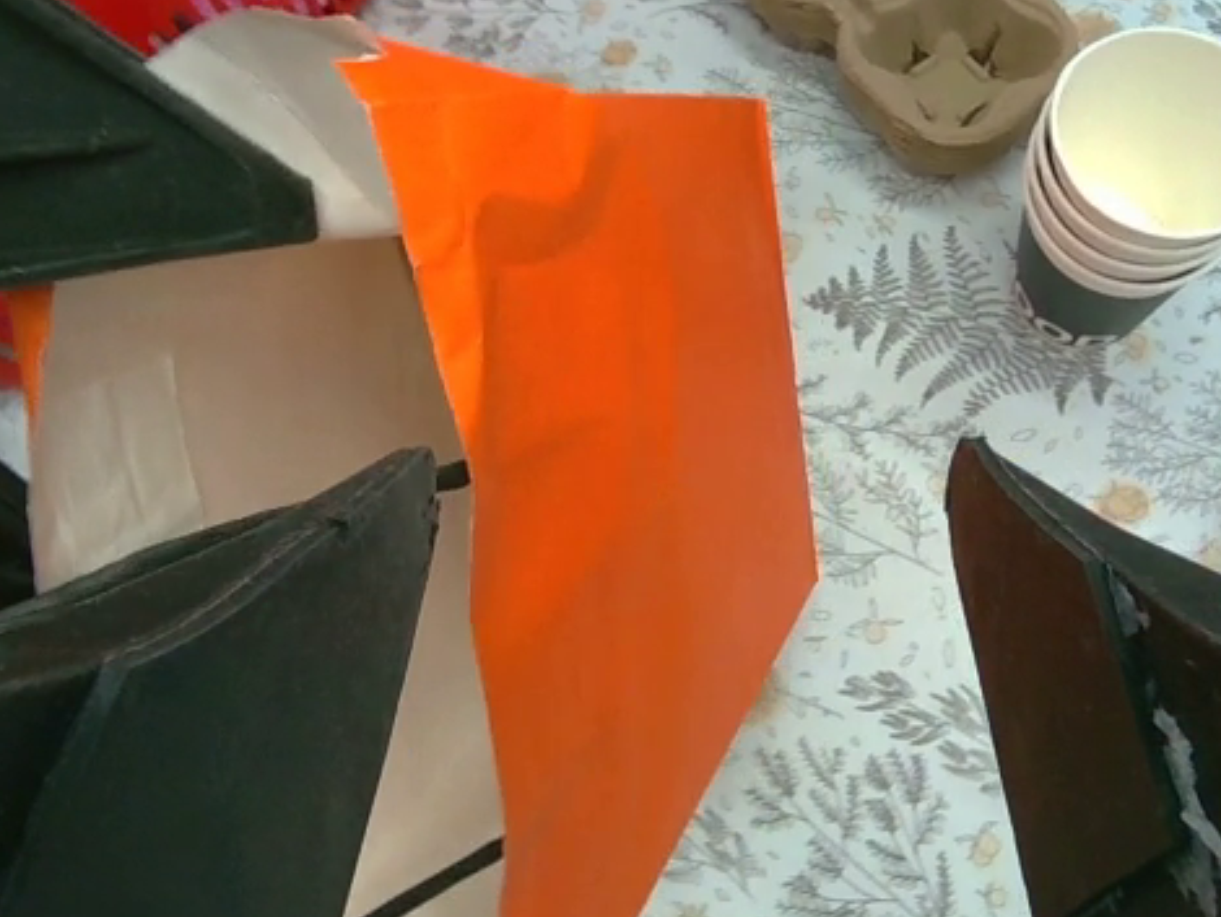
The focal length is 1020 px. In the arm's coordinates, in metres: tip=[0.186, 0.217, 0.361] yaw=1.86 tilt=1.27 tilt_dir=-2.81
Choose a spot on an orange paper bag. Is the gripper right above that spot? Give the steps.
Orange paper bag: pixel (539, 292)
Spot straight below the gripper: (793, 679)
Gap right in the picture: about -0.033 m
Gap up in the picture: about 0.045 m
Picture right, in the arm's axes = (cos(yaw), sin(yaw)) = (cos(1.86), sin(1.86)) = (-0.285, 0.958)
Picture up, in the arm's axes = (-sin(yaw), cos(yaw)) = (-0.958, -0.285)
Move = gap right * picture right + gap up * picture up = -0.033 * (-0.285, 0.958) + 0.045 * (-0.958, -0.285) = (-0.034, -0.044) m
Target = tip + move = (0.186, 0.217) + (-0.034, -0.044) = (0.152, 0.173) m
Length of the move = sqrt((-0.034)^2 + (-0.044)^2) = 0.056 m
Lined up (within 0.02 m)? 0.056 >= 0.02, so no
